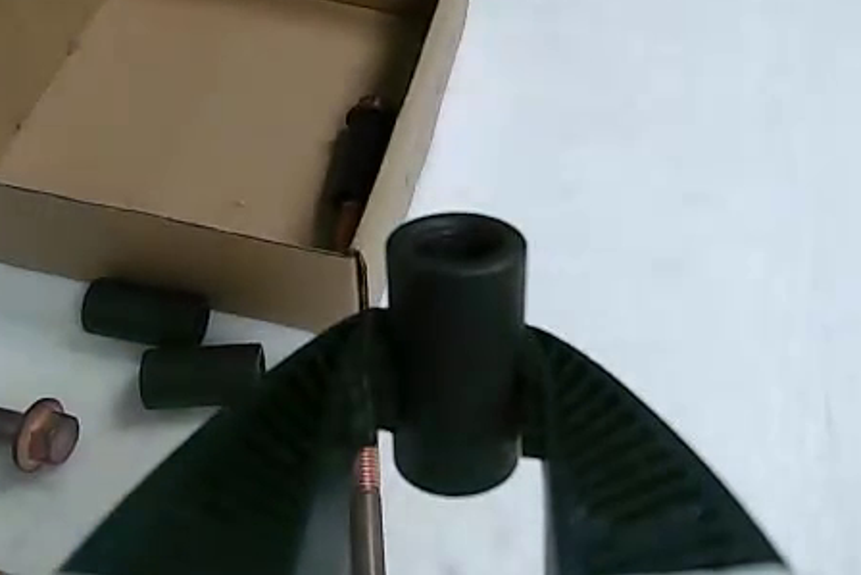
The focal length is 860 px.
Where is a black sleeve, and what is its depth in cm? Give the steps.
Pixel: (458, 343)
Opposite edges: (396, 354), (517, 354)
Size in the image = 517 - 396 = 121 px
Real size ≈ 1.7 cm
Depth = focal length * real size / size in the image = 860 * 1.7 / 121 = 12.1 cm
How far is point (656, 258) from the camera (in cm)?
31.0
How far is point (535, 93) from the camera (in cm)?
35.1
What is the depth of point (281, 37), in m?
0.352
